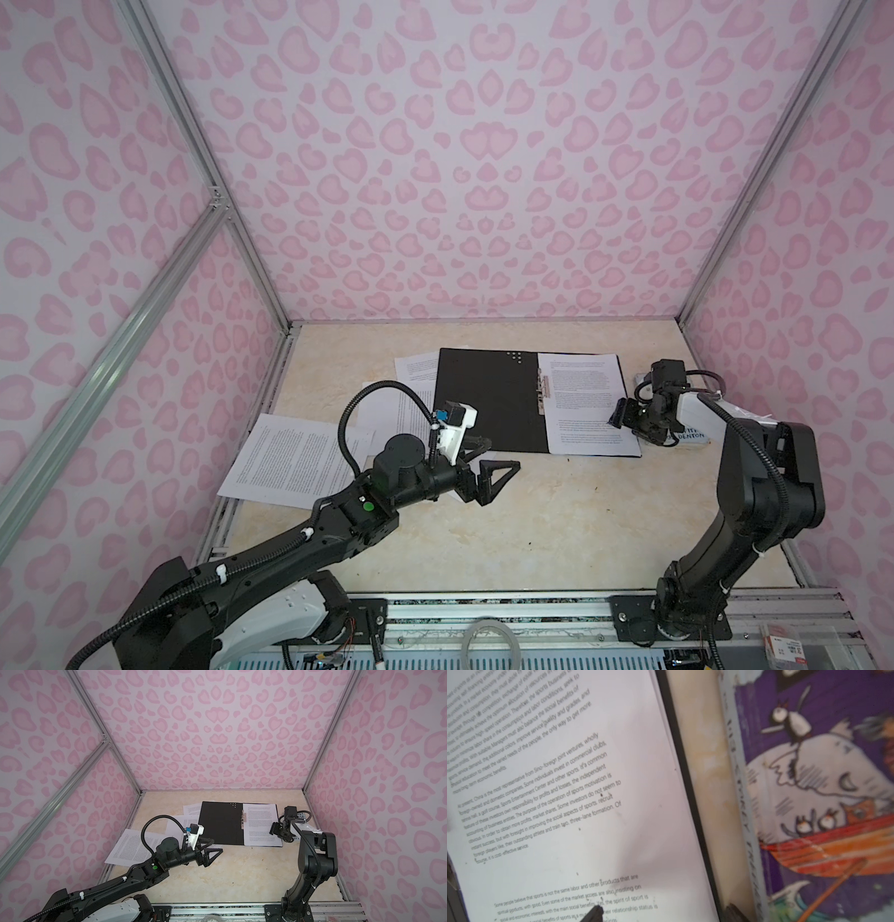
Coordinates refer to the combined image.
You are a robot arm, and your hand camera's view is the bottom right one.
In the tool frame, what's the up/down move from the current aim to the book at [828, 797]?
Nudge it 0.067 m up.
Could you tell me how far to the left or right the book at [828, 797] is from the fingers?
Probably 0.059 m right.
